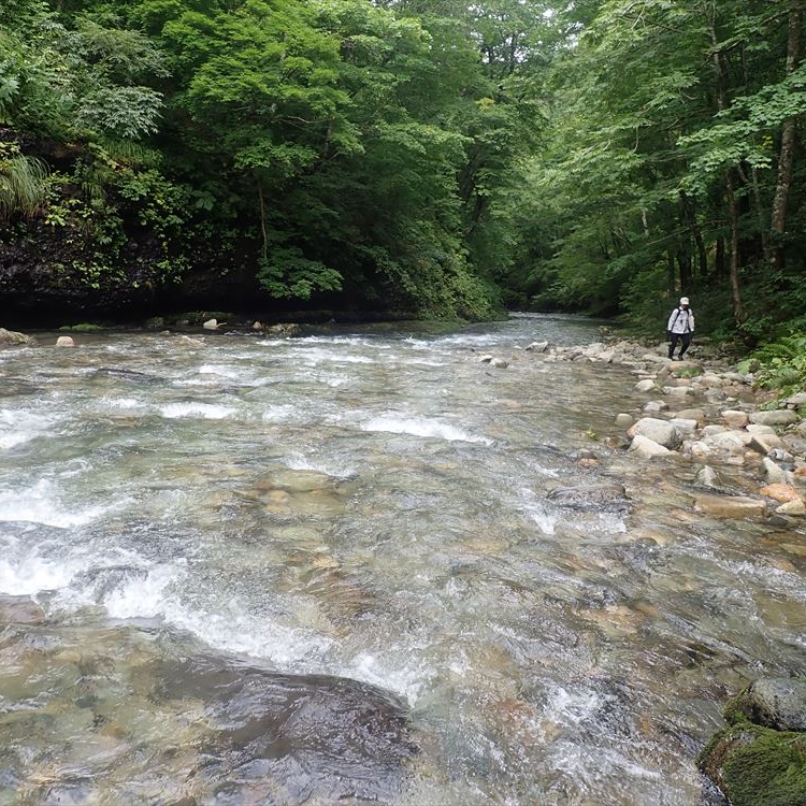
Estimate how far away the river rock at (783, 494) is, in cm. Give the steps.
Edges: (761, 493), (799, 494)
Physical size ≈ 29.6 cm
Size in pixels = sqrt((799 - 761)^2 + (494 - 493)^2) = 38 px
Focal length ≈ 600 px
Distance = focal length * physical size / size in pixels = 600 * 29.6 / 38 = 467.4 cm
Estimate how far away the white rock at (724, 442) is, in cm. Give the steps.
Edges: (706, 442), (746, 442)
Physical size ≈ 38.5 cm
Size in pixels = 746 - 706 = 40 px
Distance = focal length * physical size / size in pixels = 600 * 38.5 / 40 = 577.5 cm
